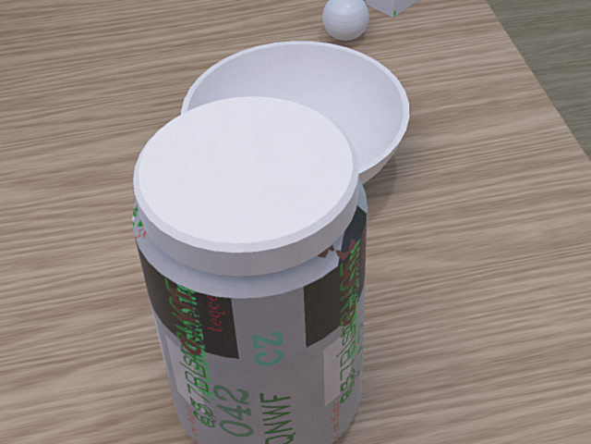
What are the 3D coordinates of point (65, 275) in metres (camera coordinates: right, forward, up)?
(-0.112, 0.449, -0.026)

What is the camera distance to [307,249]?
287 mm

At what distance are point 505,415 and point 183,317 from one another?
15.6 centimetres

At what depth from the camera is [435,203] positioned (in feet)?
1.556

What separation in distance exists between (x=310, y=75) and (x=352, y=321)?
0.720 ft

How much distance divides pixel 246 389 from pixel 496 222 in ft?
0.624

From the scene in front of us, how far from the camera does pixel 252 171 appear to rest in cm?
30.1

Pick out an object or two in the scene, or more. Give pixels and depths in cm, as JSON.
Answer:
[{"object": "jar", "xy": [255, 269], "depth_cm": 28.5}]

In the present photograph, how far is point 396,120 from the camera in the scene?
476 millimetres

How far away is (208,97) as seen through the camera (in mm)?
495

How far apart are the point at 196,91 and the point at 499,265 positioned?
0.591 ft

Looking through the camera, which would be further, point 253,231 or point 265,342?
point 265,342

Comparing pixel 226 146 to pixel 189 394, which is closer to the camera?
pixel 226 146

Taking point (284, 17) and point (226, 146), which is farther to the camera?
point (284, 17)

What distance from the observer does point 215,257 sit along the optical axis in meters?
0.282

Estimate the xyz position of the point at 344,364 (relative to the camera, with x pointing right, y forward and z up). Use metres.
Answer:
(0.018, 0.344, -0.053)

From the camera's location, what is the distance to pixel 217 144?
1.019 feet

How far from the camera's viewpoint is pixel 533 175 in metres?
0.486
